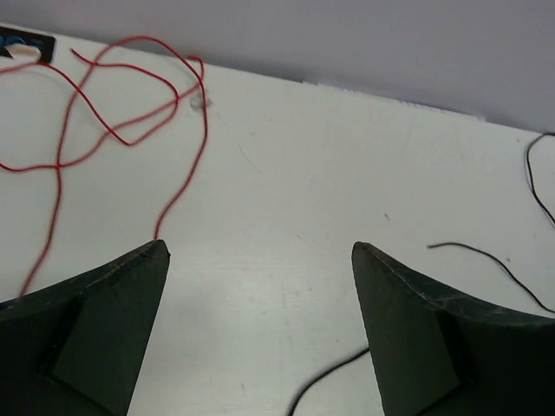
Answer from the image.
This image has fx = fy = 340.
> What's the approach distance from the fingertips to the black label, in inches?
Around 10.7 in.
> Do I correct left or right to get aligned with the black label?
Left.
